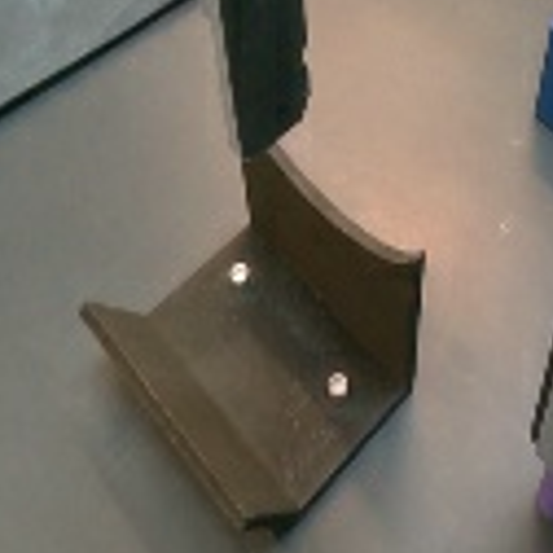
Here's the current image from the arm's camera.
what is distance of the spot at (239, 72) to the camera Approximately 16.1 centimeters.
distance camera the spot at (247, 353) 34.7 centimeters or so.
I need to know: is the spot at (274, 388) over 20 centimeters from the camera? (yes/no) Yes
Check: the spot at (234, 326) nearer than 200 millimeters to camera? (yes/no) No
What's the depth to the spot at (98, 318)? It's 32.7 centimeters away.
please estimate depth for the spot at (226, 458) 29.6 centimeters, roughly.
